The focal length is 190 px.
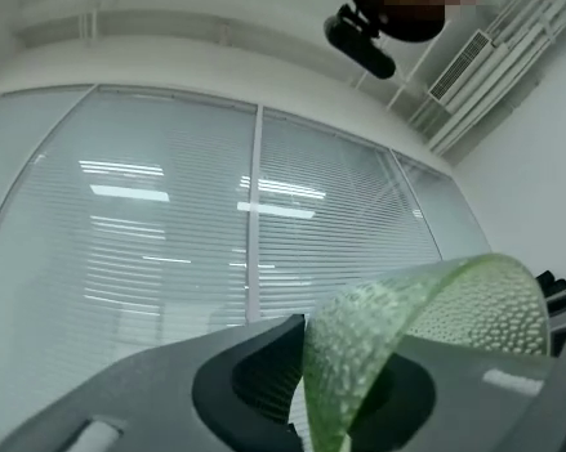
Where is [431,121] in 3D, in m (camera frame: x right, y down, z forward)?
(1.922, -1.413, 1.933)

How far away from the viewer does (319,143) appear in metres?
1.132

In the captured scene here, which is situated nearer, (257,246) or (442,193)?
(257,246)

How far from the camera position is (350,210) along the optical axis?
2.969ft

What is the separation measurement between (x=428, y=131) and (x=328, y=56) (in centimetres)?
162.1

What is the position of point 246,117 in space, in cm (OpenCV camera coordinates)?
(-22.5, -63.1, 106.1)

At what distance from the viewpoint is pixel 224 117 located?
100.4 cm

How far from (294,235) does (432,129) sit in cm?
259.8

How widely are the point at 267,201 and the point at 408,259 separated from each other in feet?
2.449

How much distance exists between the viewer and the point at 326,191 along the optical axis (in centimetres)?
92.5

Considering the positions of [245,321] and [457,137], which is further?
[457,137]

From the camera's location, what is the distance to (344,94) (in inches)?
69.03

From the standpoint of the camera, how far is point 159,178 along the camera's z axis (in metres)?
0.700

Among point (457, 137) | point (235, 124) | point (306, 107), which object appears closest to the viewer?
point (235, 124)

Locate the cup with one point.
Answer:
[445, 307]

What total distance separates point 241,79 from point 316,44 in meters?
0.940

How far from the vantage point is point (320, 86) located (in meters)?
1.639

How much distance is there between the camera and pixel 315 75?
5.890 feet
